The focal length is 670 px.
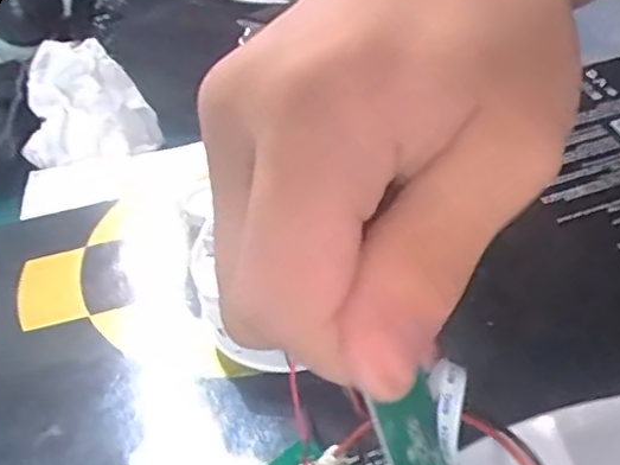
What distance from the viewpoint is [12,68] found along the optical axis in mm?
403

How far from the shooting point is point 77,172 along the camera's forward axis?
35.2 centimetres

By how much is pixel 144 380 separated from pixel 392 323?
0.169m

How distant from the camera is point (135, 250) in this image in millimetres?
307

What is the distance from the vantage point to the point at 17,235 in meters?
0.318

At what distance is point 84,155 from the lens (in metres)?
0.357

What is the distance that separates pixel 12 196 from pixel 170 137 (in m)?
0.090

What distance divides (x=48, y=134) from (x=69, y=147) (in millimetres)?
17

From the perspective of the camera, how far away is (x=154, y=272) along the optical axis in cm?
29.8

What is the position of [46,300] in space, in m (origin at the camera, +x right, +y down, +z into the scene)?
(-0.113, 0.029, 0.285)

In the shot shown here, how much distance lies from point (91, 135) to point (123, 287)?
11.3 cm

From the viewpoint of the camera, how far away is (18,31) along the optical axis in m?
0.435

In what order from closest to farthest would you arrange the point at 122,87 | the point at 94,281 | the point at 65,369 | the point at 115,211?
the point at 65,369, the point at 94,281, the point at 115,211, the point at 122,87

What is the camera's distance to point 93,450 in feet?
0.761

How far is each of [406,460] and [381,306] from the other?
0.107 feet

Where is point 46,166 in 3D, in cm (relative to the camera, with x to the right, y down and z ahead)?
(-14.3, -3.6, 36.2)

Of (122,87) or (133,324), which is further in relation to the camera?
(122,87)

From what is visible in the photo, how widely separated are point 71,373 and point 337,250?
0.592ft

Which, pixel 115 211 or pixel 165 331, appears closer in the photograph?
pixel 165 331

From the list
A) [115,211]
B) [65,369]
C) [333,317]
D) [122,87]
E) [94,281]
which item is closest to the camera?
[333,317]

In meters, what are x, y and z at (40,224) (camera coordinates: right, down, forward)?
(-0.130, -0.004, 0.323)

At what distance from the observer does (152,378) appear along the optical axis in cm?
25.7
